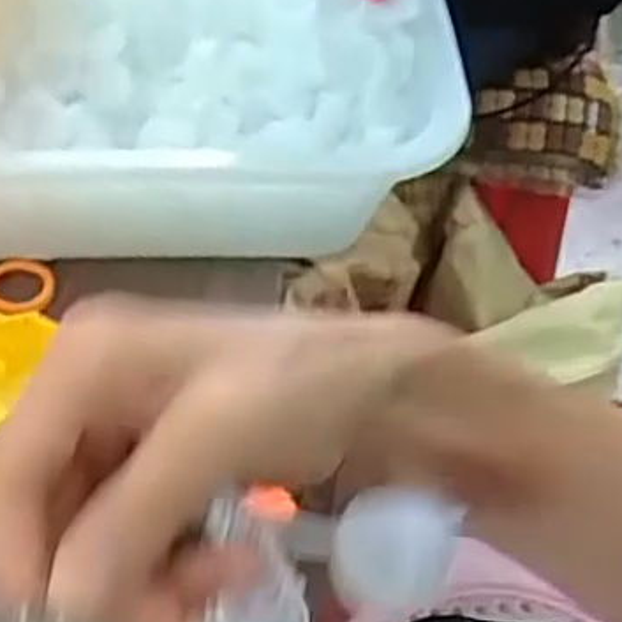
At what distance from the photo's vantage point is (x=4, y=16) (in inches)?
19.66

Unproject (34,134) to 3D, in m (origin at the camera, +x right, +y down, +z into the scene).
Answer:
(-0.139, -0.088, 0.513)

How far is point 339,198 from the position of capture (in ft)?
1.557

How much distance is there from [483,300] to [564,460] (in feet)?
2.504

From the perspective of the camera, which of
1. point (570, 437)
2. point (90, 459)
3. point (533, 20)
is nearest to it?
point (90, 459)

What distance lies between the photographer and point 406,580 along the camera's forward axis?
26.8 centimetres

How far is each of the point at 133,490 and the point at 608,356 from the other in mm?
753

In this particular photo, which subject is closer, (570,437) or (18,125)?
(570,437)

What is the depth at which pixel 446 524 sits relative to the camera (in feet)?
0.870

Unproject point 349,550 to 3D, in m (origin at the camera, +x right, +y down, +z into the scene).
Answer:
(0.010, 0.062, 0.267)

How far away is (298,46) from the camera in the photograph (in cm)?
50.5

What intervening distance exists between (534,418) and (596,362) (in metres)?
0.617

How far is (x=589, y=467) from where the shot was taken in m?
0.329

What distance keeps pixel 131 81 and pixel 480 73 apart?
586mm

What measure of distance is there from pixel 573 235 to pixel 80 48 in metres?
1.231

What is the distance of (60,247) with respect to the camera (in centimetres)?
50.9

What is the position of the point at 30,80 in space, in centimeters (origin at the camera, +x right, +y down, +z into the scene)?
(-14.1, -11.6, 51.6)

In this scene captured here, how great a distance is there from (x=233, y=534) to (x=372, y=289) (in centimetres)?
76.3

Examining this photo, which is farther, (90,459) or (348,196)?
(348,196)

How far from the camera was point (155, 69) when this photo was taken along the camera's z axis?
19.97 inches

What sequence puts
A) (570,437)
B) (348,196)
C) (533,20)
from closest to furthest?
(570,437), (348,196), (533,20)

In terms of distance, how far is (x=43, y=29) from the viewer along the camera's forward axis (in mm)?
516
